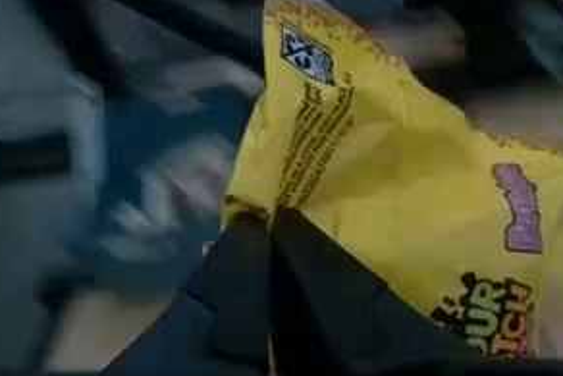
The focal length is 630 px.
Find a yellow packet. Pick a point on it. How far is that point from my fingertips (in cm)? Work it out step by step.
Where the fingertips would meet: at (253, 235), depth ≈ 10.9 cm
Yellow packet: at (438, 199), depth ≈ 11.9 cm
Ahead = object depth - fingertip depth = 11.9 - 10.9 = 1.0 cm
Right of the fingertips ≈ 3.6 cm
Down from the fingertips ≈ -0.5 cm
Distance = √(ahead² + right² + down²) = √(1.0² + 3.6² + (-0.5)²) = 3.8 cm
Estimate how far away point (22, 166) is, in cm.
72.0
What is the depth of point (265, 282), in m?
0.08
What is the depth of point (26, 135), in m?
0.78
